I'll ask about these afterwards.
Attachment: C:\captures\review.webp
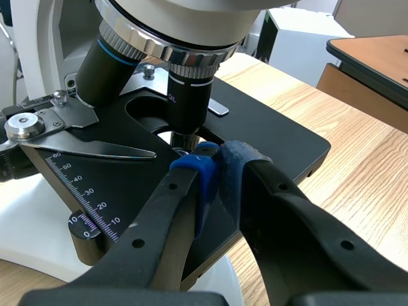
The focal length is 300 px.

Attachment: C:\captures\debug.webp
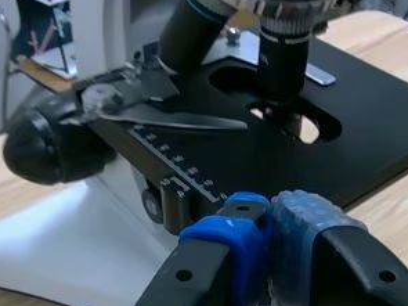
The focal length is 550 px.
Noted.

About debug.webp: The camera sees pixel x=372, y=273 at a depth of nine centimetres.
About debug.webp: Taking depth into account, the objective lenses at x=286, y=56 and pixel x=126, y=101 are eight centimetres apart.
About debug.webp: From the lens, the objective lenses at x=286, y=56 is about twenty-four centimetres away.
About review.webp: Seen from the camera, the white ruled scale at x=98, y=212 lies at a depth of twelve centimetres.
